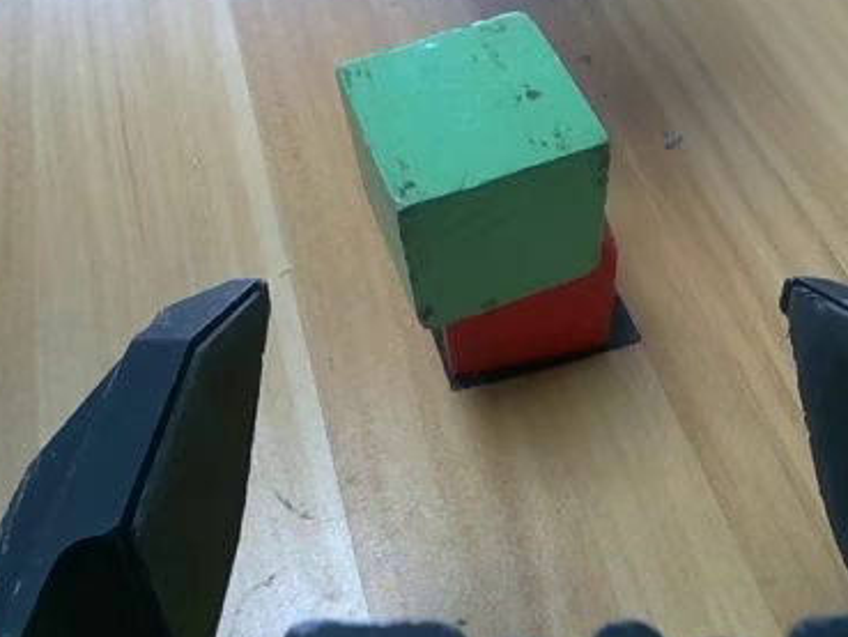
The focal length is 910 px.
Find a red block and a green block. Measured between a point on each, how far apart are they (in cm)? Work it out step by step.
Red block: at (559, 323), depth: about 21.4 cm
Green block: at (476, 139), depth: about 16.5 cm
Gap in the image plane: about 4.2 cm
Depth gap = 21.4 - 16.5 = 4.9 cm
Straight-line distance = sqrt(gap in the image plane^2 + depth gap^2) = sqrt(4.2^2 + 4.9^2) = 6.5 cm
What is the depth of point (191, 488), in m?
0.10
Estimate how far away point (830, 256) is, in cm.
23.7
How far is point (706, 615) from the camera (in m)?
0.18
